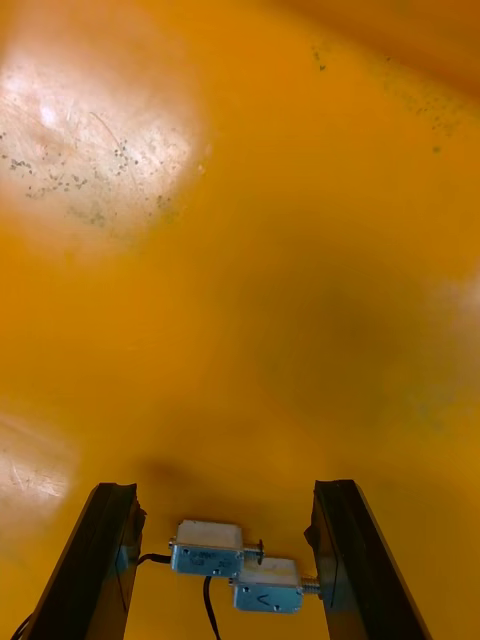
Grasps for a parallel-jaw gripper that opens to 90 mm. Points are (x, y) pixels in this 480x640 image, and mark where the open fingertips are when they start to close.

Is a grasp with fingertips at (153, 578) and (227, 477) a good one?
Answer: Yes

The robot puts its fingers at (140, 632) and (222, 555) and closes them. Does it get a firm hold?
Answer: No

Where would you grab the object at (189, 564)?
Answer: [[124, 489], [335, 618]]

